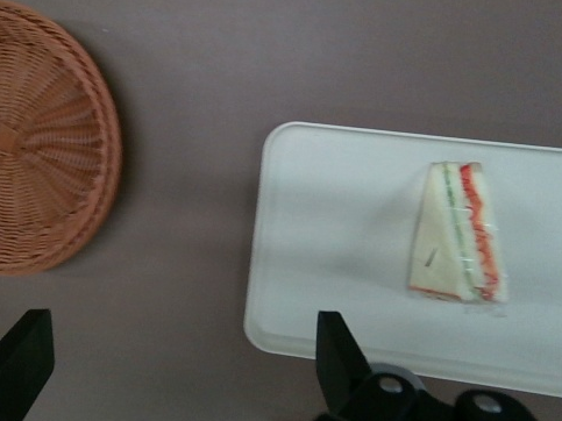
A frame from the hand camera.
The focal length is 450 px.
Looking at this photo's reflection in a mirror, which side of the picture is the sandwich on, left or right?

left

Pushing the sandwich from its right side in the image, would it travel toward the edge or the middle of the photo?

the middle

